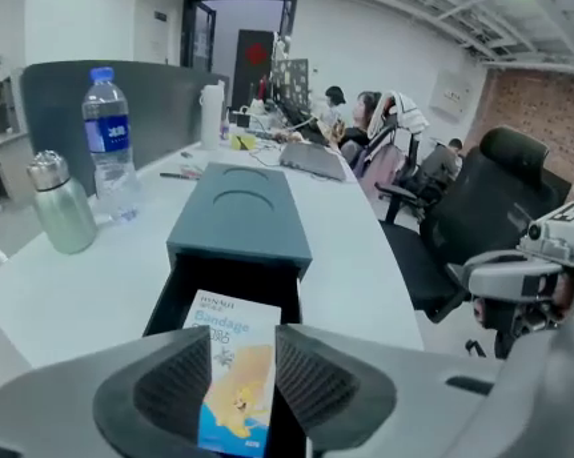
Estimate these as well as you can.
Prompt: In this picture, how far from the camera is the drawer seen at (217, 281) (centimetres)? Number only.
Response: 20.6

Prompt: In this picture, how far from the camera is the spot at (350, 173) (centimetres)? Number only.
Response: 75.3

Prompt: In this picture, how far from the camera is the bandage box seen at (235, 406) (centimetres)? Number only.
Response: 12.0

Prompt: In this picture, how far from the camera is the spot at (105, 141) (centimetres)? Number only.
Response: 18.5

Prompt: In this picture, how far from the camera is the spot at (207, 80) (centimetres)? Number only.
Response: 55.3

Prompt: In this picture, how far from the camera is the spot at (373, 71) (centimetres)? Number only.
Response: 265.1

